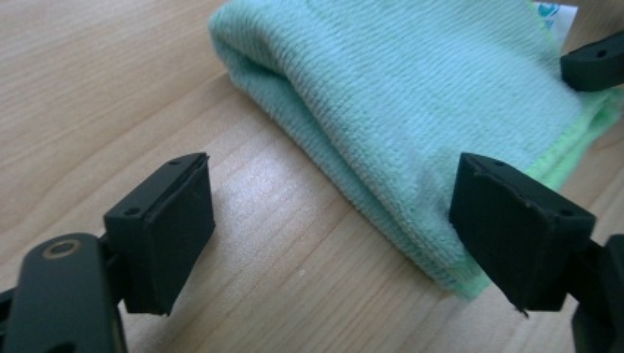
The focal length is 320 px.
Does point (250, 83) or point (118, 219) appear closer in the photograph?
point (118, 219)

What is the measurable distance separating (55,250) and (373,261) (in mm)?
87

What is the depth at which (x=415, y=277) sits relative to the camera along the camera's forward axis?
109 mm

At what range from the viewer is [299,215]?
0.11 meters

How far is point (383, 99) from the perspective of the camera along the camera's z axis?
0.321ft

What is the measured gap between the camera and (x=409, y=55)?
0.11 metres

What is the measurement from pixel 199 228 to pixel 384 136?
0.06 meters

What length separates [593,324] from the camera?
6.0 cm

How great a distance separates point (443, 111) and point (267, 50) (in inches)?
2.43

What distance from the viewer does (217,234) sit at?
4.14 inches

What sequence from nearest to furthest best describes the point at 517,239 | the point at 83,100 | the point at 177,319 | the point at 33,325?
the point at 33,325, the point at 517,239, the point at 177,319, the point at 83,100

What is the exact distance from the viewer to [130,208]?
0.07m

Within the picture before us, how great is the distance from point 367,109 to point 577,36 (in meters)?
0.15

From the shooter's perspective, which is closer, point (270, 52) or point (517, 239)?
point (517, 239)

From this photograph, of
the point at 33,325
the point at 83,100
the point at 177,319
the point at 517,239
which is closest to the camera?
the point at 33,325

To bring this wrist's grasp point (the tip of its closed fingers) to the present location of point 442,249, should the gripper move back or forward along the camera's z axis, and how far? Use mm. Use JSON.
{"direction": "back", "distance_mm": 20}

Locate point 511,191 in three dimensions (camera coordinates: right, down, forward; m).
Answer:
(0.045, 0.003, 0.072)

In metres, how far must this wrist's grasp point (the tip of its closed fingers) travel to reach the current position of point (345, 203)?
0.009

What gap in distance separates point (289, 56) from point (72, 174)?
8.2 centimetres

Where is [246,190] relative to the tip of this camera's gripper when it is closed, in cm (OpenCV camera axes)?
(-3.3, 0.3, 0.1)

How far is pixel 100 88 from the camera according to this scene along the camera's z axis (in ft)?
0.39

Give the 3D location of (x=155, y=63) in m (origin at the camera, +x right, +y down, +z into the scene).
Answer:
(-0.062, -0.045, 0.126)

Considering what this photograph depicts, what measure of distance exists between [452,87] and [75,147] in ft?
0.43

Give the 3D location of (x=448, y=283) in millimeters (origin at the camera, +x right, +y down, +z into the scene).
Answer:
(45, 35, 105)

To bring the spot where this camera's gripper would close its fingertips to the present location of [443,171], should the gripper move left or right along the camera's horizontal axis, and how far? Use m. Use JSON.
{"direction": "right", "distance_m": 0.031}

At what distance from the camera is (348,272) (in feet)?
0.35

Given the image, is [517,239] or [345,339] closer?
[517,239]
